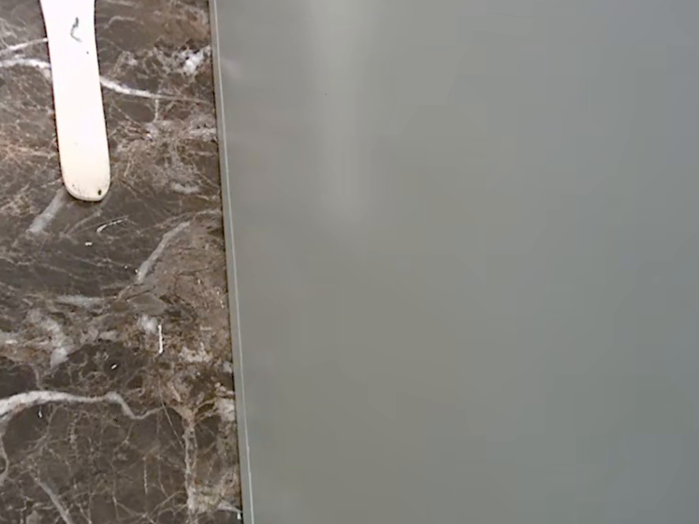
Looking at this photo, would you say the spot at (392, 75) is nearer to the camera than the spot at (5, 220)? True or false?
true
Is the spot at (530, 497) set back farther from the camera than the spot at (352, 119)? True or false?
false
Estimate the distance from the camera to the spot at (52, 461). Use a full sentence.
From where the picture was taken, the spot at (52, 461) is about 0.231 m away.
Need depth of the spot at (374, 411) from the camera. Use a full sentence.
The depth of the spot at (374, 411) is 0.205 m.
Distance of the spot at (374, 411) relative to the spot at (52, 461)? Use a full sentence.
Measured in 3D, the distance from the spot at (52, 461) to the spot at (374, 411) is 0.129 m.
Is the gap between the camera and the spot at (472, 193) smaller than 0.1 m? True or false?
false
